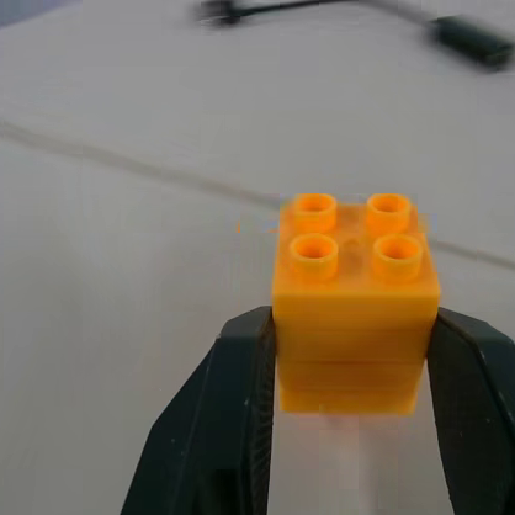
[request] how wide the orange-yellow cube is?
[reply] Approx. 1.2 inches.
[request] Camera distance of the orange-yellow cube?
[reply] Approx. 3.4 inches.
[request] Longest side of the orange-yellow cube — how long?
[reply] Approx. 1.8 inches.
